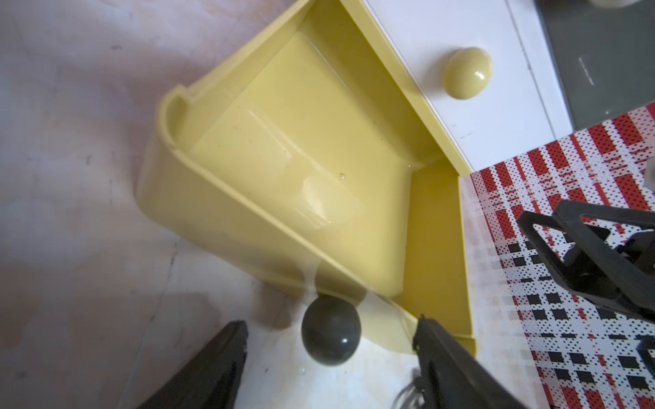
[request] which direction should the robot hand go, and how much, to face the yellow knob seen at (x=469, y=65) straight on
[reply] 8.5 centimeters to the right, 9.4 centimeters up
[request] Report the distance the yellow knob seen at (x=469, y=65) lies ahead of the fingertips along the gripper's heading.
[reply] 9.8 centimeters
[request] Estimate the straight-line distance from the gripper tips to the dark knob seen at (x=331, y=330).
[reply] 0.5 centimeters
